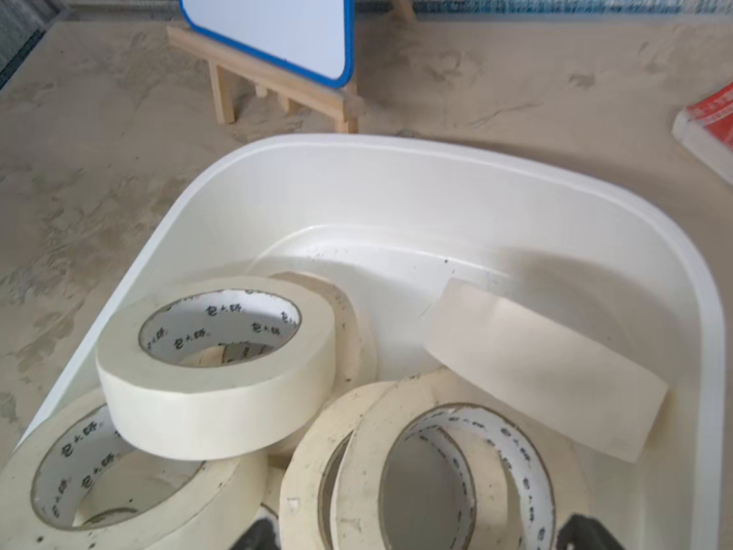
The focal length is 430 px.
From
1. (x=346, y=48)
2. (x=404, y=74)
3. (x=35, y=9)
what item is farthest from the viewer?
(x=35, y=9)

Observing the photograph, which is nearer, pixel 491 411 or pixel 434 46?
pixel 491 411

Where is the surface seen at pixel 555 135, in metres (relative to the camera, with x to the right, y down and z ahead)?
(0.161, -0.110, 0.357)

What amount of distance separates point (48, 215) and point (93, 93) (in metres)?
0.177

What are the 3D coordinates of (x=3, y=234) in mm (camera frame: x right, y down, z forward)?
(-385, -39, 528)

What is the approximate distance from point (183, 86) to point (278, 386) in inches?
18.10

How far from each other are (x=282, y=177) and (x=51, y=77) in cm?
51.2

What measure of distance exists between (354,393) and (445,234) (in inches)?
5.42

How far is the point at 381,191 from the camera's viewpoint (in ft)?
1.054

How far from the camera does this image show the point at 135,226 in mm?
470

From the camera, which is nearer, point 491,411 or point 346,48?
point 491,411

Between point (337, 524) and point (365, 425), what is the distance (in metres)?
0.040

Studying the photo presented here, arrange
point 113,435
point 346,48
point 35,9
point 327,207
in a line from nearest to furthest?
1. point 113,435
2. point 346,48
3. point 327,207
4. point 35,9

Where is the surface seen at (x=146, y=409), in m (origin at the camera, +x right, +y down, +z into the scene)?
(-0.098, 0.057, 0.209)

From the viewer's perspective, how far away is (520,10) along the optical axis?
1.513 ft

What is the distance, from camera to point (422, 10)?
509 millimetres

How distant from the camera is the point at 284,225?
1.204 feet

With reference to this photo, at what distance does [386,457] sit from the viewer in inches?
7.44

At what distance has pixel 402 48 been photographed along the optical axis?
1.519 ft

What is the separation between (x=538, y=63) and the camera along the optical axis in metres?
0.398

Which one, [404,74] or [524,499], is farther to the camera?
[404,74]

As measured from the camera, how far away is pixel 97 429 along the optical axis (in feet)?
0.869

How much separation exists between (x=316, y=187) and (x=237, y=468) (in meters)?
0.195
